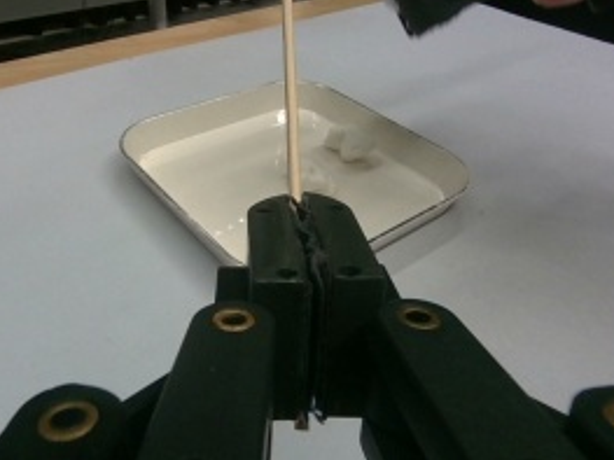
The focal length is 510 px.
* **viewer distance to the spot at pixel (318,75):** 40.4 centimeters
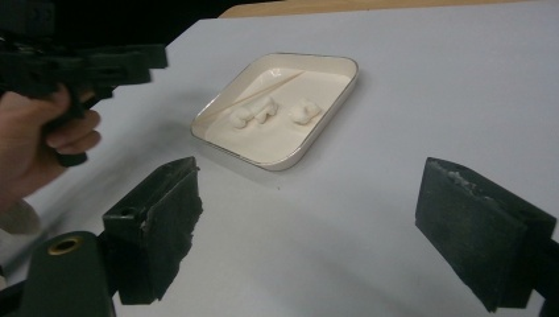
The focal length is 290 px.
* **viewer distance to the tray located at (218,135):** 31.7 centimeters
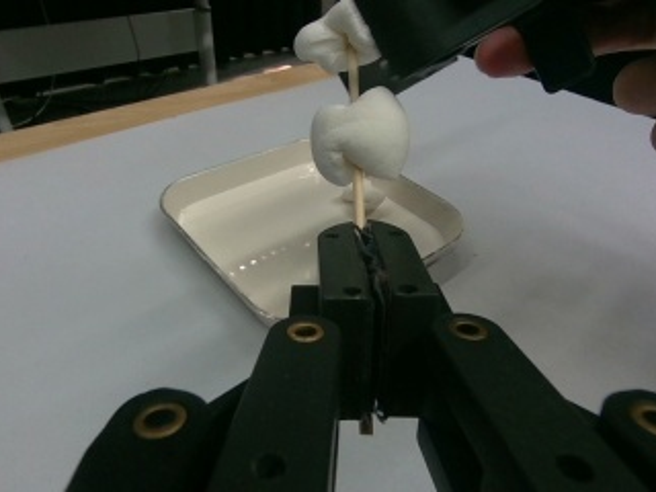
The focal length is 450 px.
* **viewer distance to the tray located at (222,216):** 29.4 centimeters
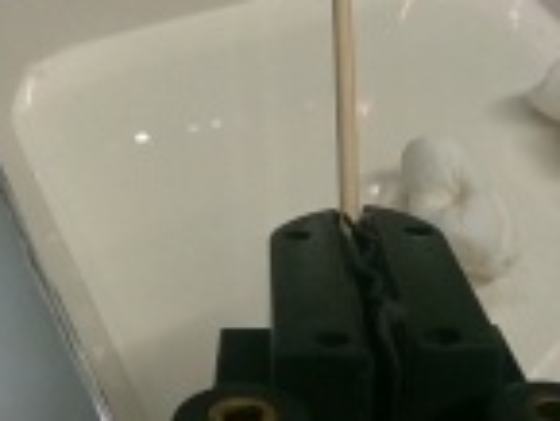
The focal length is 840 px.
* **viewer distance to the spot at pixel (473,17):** 21.3 centimeters
